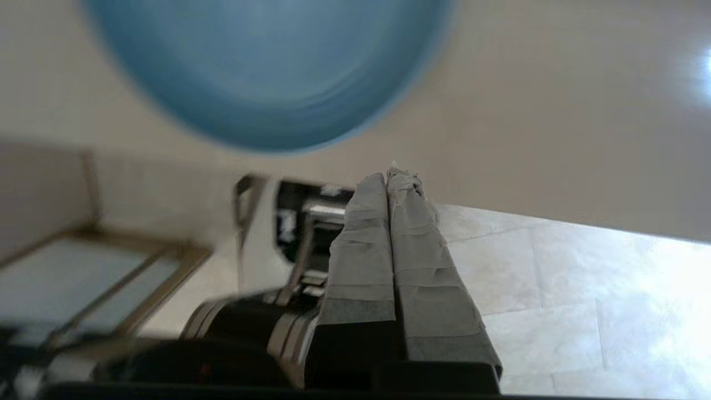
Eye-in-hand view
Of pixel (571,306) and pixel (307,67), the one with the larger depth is pixel (571,306).
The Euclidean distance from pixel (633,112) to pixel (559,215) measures 2.7 inches.
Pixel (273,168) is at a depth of 9.6 inches.
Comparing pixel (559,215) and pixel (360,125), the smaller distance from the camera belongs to pixel (360,125).
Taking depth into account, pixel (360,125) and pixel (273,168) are 3.2 inches apart.
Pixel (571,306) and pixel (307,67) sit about 55.6 inches from each other.
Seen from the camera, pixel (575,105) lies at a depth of 7.8 inches.
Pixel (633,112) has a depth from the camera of 7.7 inches.
